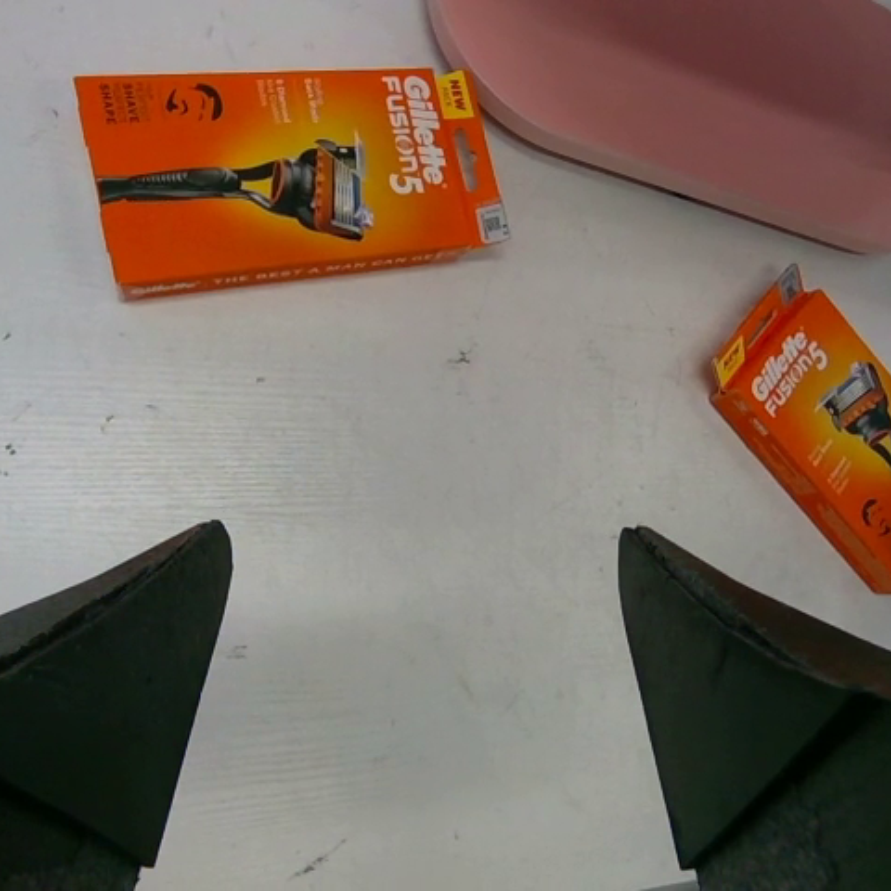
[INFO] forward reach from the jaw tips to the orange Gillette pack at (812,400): 0.224m
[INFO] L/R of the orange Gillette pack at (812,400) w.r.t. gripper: right
